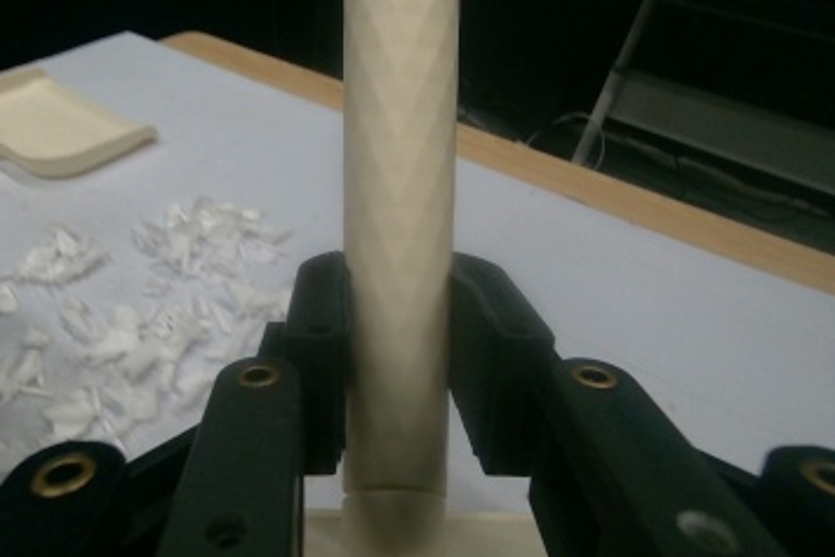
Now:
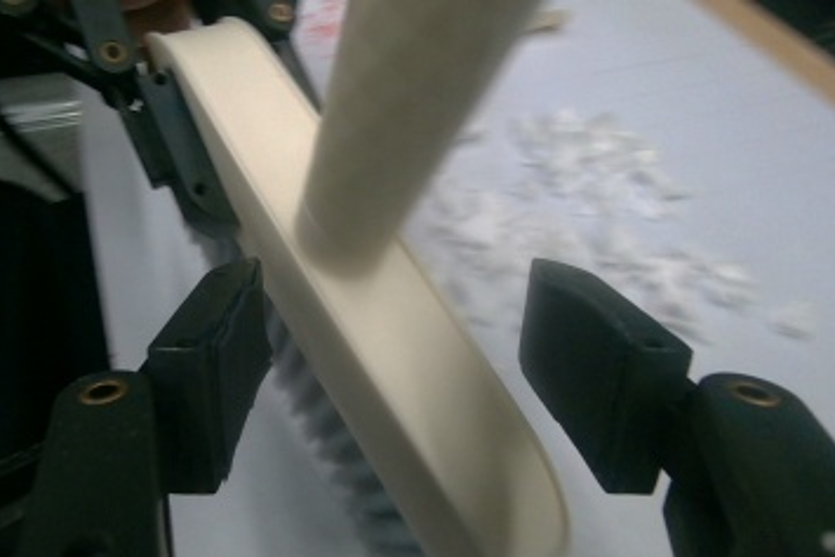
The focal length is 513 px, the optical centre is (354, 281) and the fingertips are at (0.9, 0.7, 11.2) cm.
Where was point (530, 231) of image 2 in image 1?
[170, 320]
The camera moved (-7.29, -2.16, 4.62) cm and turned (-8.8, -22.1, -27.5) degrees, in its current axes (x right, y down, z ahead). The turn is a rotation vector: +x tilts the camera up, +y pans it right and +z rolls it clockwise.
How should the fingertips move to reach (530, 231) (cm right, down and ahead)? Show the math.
Same point in image 1: (170, 320)
Lens distortion: small
With the camera's turn undone = (170, 320) rotated by (8.8, 22.1, 27.5) degrees = (389, 204)
Parallax in x = 389 - 530 = -141 px
Pixels from centre = 389 - 354 = 35 px
Depth = (focal length * move right - pixels from centre * move ahead) / parallax = (513 * (-7.29) - 35 * 4.62) / (-141) = (-3739.77 - 161.7) / (-141) = -3901.47 / (-141) = 27.7 cm
Right of the camera = (x - centre x) * depth / focal length = (530 - 354) * 27.7 / 513 = 9.5 cm
Down from the camera = (y - centre y) * depth / focal length = (231 - 281) * 27.7 / 513 = -2.7 cm
Offset = (right, down, depth) - fingertips = (9.5, -2.7, 27.7) - (0.9, 0.7, 11.2) = (8.6, -3.4, 16.5) cm
Between the fingers? no
